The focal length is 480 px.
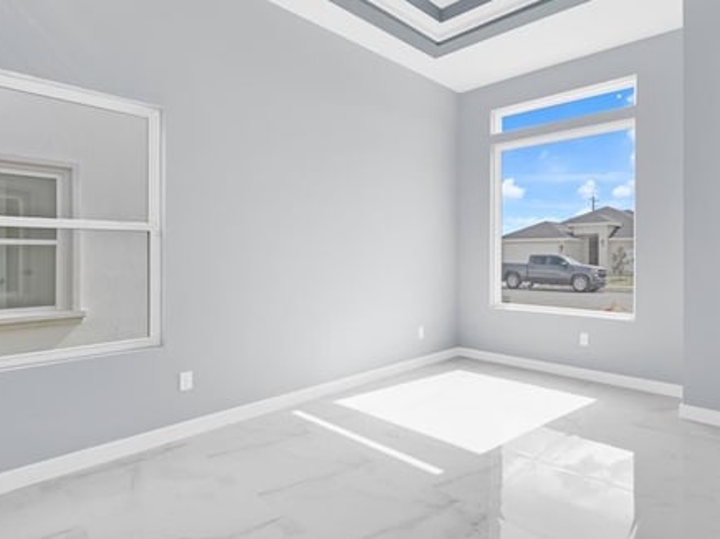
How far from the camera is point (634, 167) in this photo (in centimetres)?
389

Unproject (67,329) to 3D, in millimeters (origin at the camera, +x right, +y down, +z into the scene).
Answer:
(-1656, 337, 3045)

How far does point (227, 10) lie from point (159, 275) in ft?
6.12

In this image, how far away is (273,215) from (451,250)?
7.66ft

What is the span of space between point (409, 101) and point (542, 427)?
3291 mm

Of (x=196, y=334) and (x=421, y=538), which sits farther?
(x=196, y=334)

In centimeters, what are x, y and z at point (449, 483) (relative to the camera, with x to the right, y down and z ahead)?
(48, 112, 252)

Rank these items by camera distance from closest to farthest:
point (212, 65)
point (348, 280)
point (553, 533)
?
point (553, 533) < point (212, 65) < point (348, 280)

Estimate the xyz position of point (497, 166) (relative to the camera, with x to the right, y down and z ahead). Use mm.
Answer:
(1521, -1142, 5055)

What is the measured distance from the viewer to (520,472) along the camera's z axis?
2.59 m

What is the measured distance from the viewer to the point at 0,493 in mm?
2670

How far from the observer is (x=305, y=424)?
3449 mm

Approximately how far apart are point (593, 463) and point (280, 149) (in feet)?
9.87

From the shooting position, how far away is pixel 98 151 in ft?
10.1

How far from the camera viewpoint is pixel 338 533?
7.09 feet

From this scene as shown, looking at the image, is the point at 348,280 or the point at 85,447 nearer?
the point at 85,447

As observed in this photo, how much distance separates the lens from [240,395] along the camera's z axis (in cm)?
357

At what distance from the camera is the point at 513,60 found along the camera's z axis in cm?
435

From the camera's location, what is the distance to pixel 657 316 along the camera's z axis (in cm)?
379

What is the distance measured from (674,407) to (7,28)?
4808mm

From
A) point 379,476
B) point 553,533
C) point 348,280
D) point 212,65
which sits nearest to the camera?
point 553,533

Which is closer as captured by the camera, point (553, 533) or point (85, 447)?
point (553, 533)

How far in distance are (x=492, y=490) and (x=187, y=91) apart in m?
3.01
